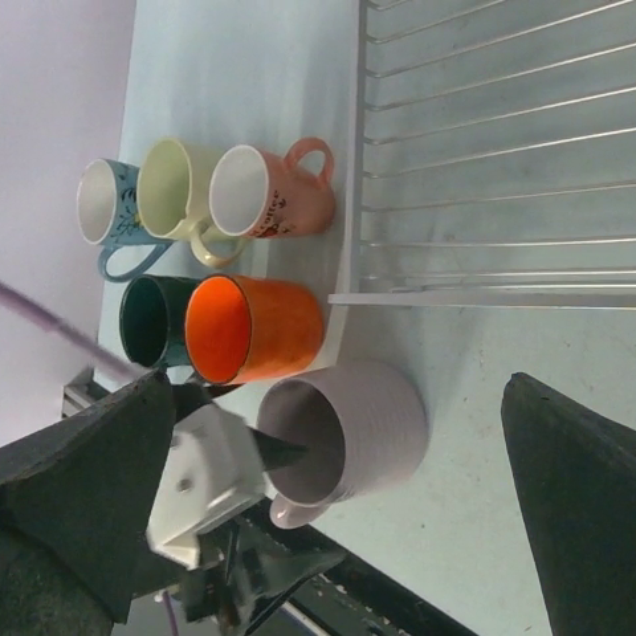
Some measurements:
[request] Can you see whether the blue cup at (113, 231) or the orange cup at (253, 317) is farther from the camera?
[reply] The blue cup
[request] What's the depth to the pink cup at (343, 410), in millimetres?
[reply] 374 millimetres
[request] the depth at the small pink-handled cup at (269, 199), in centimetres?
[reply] 41.2 centimetres
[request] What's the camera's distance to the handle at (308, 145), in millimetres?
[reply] 415 millimetres
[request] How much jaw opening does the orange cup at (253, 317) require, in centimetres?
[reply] 7.9 centimetres
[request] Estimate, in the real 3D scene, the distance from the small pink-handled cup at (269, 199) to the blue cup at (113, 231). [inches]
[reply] 7.9 inches
